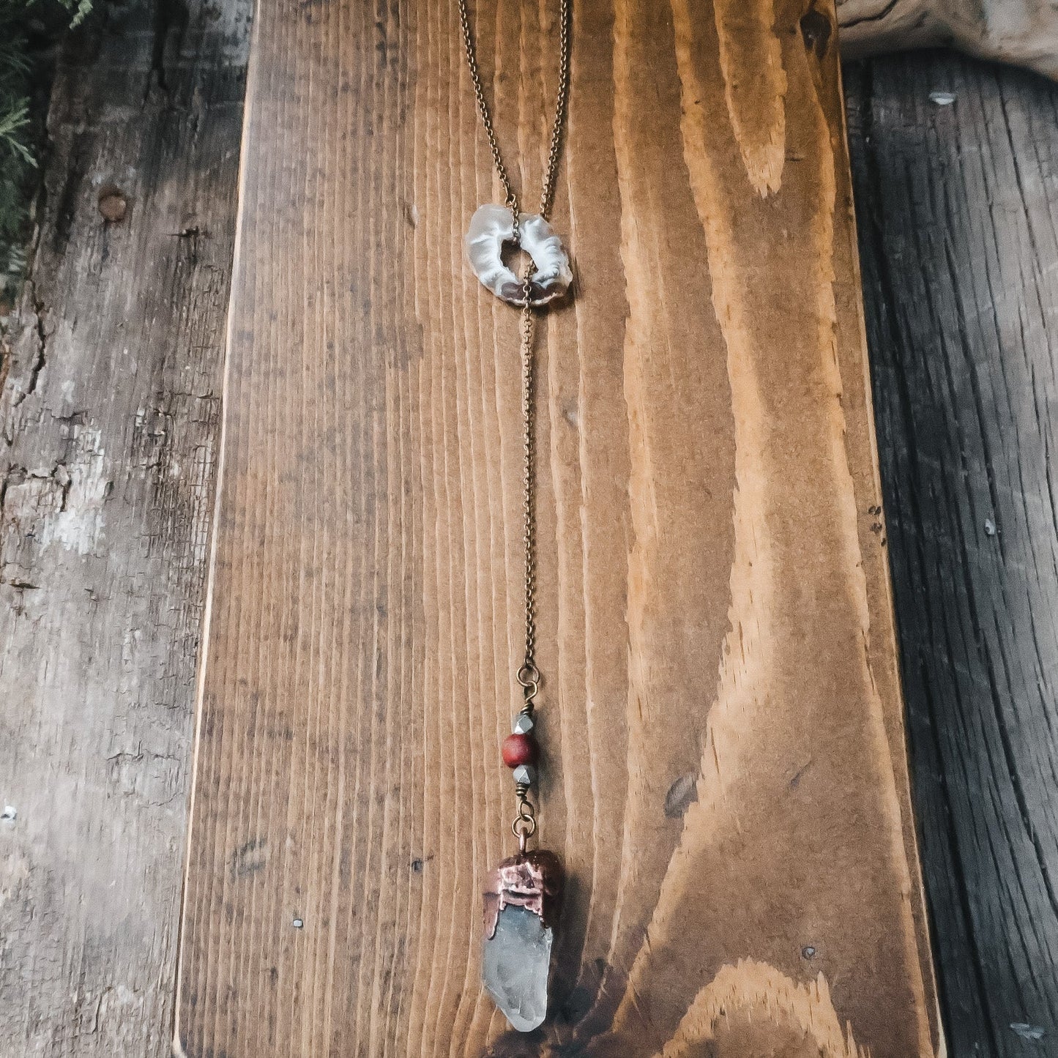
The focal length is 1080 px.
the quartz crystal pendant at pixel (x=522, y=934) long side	3.7 centimeters
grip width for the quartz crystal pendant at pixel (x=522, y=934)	1.4 centimeters
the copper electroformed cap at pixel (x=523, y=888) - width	1.7 centimeters
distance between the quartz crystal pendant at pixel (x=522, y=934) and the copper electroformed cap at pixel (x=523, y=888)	1.0 centimeters
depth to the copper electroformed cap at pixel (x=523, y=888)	22.9 centimeters
